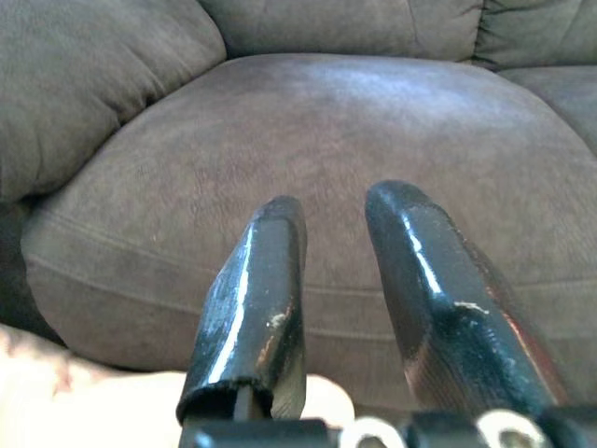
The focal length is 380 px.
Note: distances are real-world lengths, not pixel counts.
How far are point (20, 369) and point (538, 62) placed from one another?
840 millimetres

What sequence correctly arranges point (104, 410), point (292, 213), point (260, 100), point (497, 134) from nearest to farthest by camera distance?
point (292, 213), point (104, 410), point (497, 134), point (260, 100)

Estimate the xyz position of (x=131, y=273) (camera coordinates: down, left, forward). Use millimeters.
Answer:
(47, 133, 294)

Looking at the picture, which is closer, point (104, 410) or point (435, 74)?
point (104, 410)

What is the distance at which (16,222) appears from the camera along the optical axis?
0.988 ft

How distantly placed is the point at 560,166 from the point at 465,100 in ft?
0.419

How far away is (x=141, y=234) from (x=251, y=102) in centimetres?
18.6

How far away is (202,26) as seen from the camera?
607 mm

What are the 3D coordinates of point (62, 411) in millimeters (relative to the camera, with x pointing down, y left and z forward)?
(156, 187, 291)

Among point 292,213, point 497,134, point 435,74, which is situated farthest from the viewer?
point 435,74

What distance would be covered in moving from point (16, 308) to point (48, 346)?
0.052 m

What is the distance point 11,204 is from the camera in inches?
11.47

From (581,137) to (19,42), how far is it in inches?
20.55

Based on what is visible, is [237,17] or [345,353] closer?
[345,353]

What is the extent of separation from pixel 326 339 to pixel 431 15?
0.592 m

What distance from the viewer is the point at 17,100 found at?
27.2cm

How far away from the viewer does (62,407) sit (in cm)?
29.4

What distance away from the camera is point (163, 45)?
47.4 cm

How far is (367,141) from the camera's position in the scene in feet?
1.095

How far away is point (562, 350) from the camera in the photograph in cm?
28.1

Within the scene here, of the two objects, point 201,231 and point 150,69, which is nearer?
point 201,231

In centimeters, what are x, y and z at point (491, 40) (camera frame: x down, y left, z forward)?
(-30.9, -34.0, 65.8)

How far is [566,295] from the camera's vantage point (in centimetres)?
27.1
